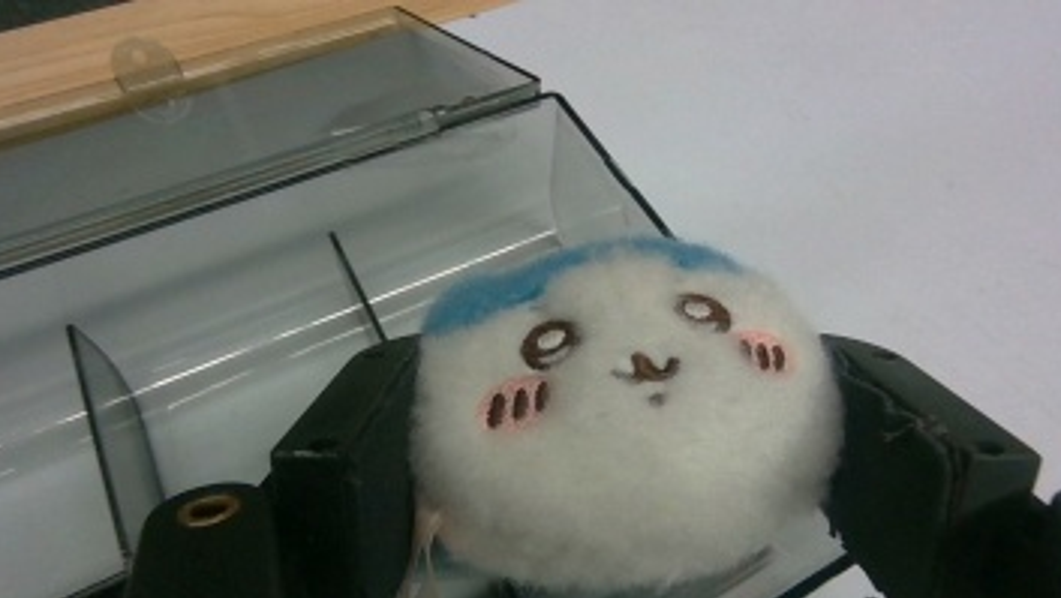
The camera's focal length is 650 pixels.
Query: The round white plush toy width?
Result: Around 5.1 cm, I'd say.
